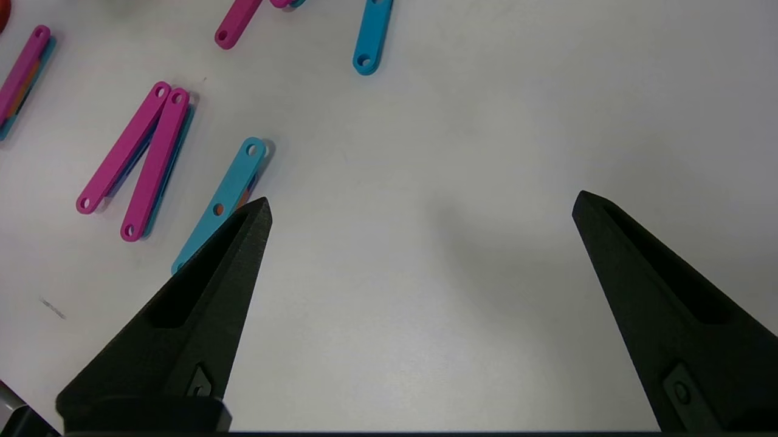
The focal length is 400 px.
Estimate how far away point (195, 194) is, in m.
0.310
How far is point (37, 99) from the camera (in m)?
0.385
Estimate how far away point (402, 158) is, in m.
0.268
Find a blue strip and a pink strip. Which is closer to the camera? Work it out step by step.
Blue strip: at (239, 179), depth ≈ 28.7 cm
Pink strip: at (177, 104), depth ≈ 31.6 cm
Comparison: 28.7 < 31.6
Answer: blue strip
